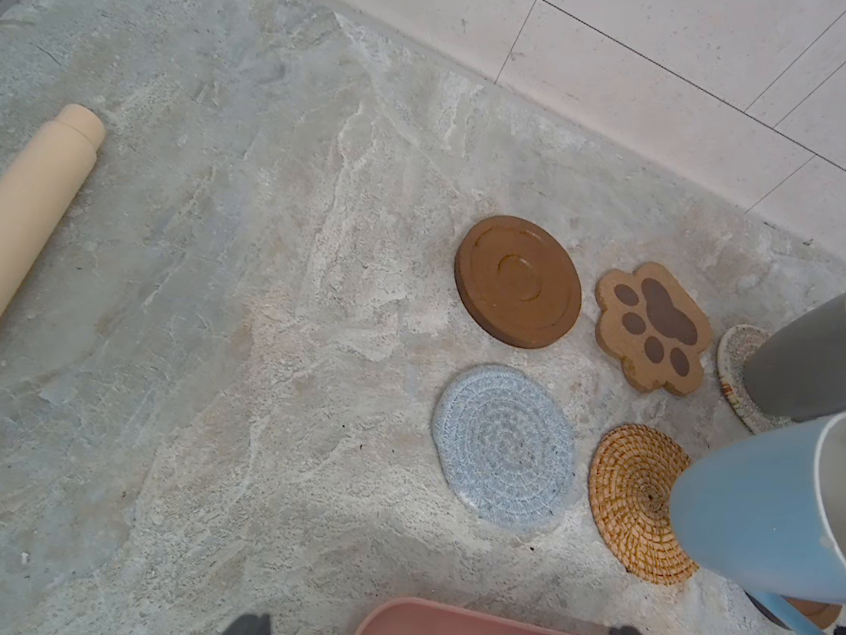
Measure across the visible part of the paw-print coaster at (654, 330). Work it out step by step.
Actual size ≈ 11.9 cm
Opposite edges: (607, 273), (697, 386)
Apparent size = √((697 − 607)² + (386 − 273)²) = 144 px
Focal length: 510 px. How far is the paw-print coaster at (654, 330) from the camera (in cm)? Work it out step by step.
Distance = focal length × actual size ÷ apparent size = 510 × 11.9 ÷ 144 = 42.1 cm
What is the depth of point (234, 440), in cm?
30.4
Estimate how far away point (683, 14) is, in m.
0.462
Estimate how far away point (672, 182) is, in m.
0.552
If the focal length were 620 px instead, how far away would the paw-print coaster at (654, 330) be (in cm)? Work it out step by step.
Distance = focal length × actual size ÷ apparent size = 620 × 11.9 ÷ 144 = 51.2 cm
